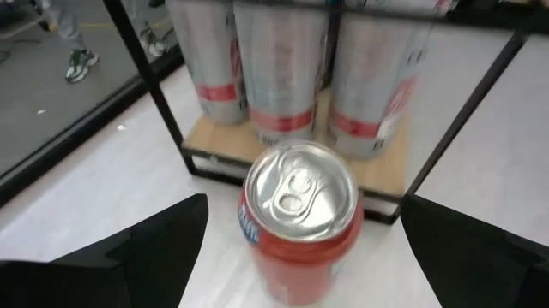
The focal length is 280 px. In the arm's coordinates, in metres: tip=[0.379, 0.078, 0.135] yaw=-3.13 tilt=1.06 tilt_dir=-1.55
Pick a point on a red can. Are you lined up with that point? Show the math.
Red can: at (299, 224)
Spot straight below the gripper: (300, 222)
Offset right in the picture ~ 0.000 m
Offset up in the picture ~ 0.000 m
Picture right, in the arm's axes = (cos(yaw), sin(yaw)) = (cos(-3.13), sin(-3.13)) = (-1.000, -0.012)
Picture up, in the arm's axes = (-sin(yaw), cos(yaw)) = (0.012, -1.000)
Move = offset right * picture right + offset up * picture up = 0.000 * (-1.000, -0.012) + 0.000 * (0.012, -1.000) = (0.000, 0.000) m
Goal = tip + move = (0.379, 0.078) + (0.000, 0.000) = (0.379, 0.078) m
Length of the move = sqrt(0.000**2 + 0.000**2) = 0.000 m
Lined up (within 0.02 m)? 0.000 < 0.02, so yes
